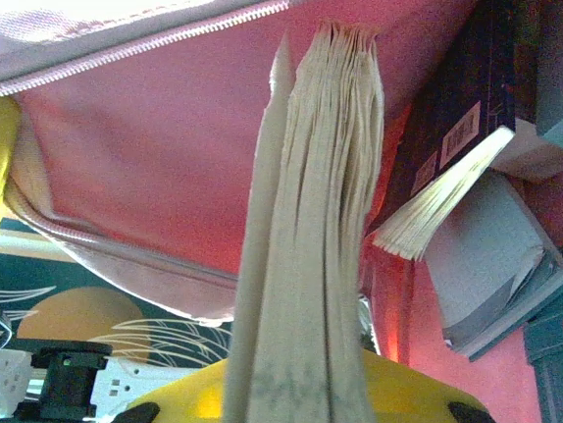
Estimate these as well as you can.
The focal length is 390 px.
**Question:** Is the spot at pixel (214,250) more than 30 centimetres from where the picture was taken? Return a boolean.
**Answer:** false

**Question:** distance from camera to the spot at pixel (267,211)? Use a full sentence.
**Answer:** The spot at pixel (267,211) has a depth from the camera of 7.3 centimetres.

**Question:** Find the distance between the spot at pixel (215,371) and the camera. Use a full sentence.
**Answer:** The distance from the camera to the spot at pixel (215,371) comes out to 7.5 centimetres.

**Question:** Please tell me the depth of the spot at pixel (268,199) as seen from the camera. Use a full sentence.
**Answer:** The picture puts the spot at pixel (268,199) at a depth of 7.4 centimetres.

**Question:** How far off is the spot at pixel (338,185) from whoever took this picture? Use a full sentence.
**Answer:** The distance from the camera to the spot at pixel (338,185) comes out to 7.5 centimetres.

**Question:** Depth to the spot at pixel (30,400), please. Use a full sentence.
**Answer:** The range from the camera to the spot at pixel (30,400) is 39.7 centimetres.

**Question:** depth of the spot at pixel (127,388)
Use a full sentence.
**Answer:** The distance from the camera to the spot at pixel (127,388) is 41.9 centimetres.

